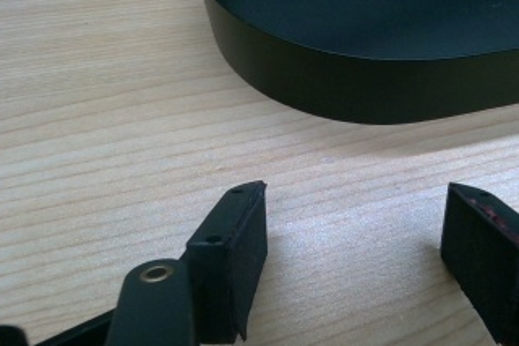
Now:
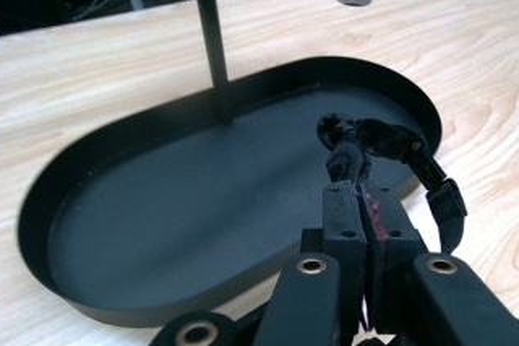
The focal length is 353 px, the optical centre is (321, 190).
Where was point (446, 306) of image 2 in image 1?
on the gripper
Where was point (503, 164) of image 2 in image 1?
out of view
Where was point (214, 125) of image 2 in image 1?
out of view
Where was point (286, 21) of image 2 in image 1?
out of view
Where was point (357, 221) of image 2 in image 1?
on the gripper
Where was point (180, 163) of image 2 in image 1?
out of view
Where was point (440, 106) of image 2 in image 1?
out of view
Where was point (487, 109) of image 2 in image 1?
out of view
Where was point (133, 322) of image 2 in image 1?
[316, 94]
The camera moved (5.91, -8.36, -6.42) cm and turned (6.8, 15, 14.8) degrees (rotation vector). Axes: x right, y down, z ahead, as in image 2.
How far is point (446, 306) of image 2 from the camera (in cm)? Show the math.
Same point in image 1: it moves with the camera, so can't triangulate
Depth: about 6.0 cm
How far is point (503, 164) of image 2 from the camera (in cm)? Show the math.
Same point in image 1: out of view, so can't triangulate
Depth: about 29.5 cm
